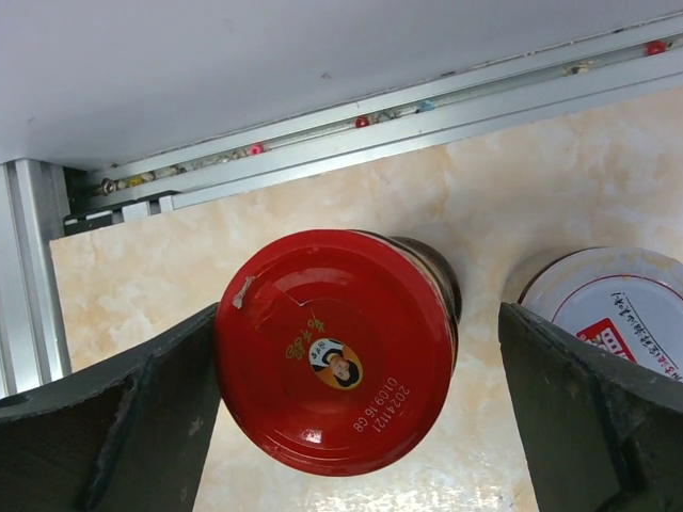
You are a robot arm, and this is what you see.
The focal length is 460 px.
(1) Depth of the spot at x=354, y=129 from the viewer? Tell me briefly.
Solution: Measured from the camera, the spot at x=354, y=129 is 30.6 centimetres away.
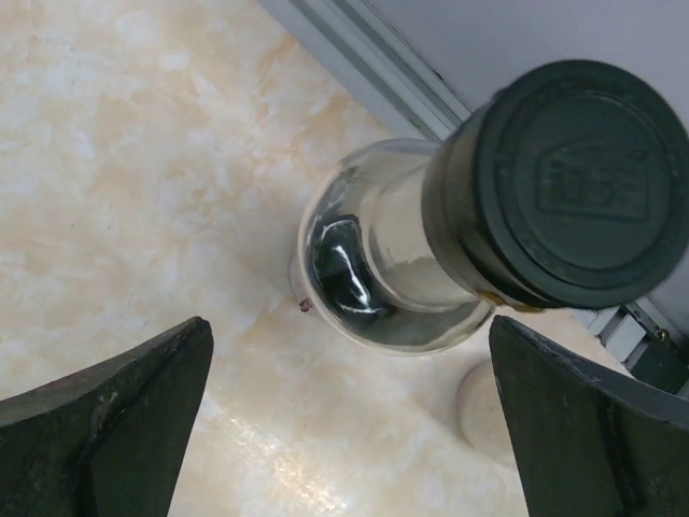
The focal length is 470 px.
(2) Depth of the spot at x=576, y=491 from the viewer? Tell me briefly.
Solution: Measured from the camera, the spot at x=576, y=491 is 9.0 centimetres away.
